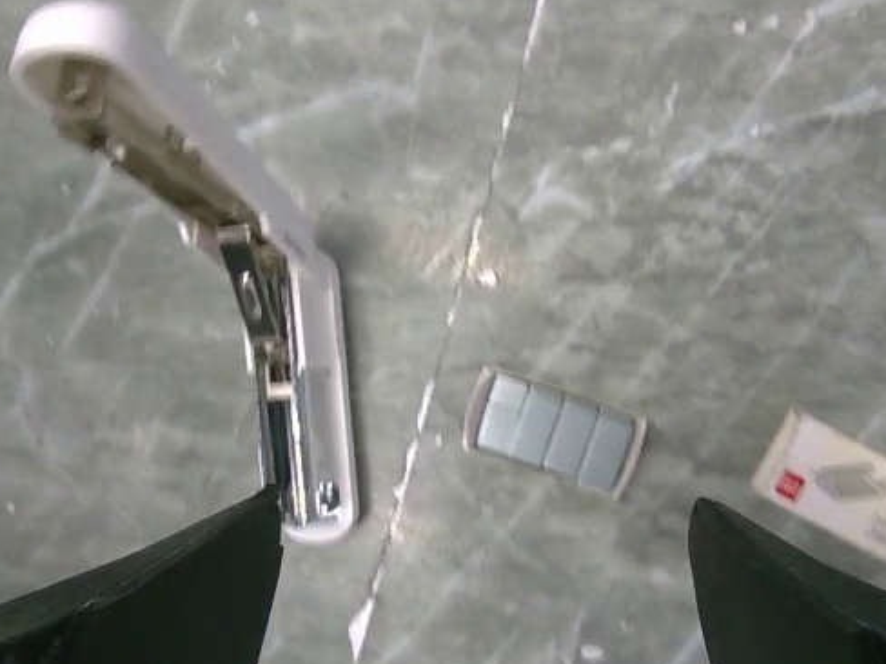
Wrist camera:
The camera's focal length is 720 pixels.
[INFO] the white stapler sideways correction: 7.3 cm to the left
[INFO] tool tip to the white stapler along axis: 10.2 cm
